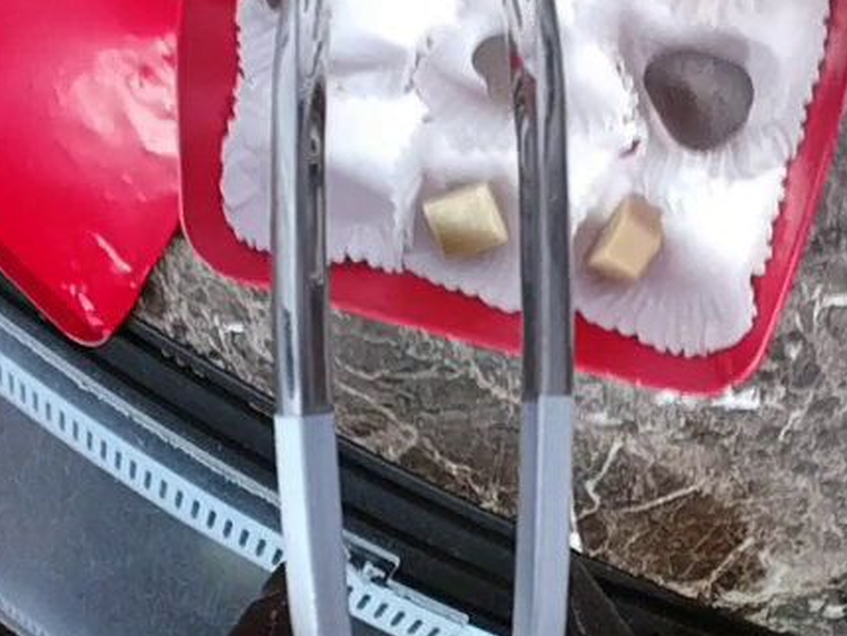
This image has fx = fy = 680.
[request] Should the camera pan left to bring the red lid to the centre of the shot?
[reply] Yes.
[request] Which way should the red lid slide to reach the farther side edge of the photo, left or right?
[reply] Right.
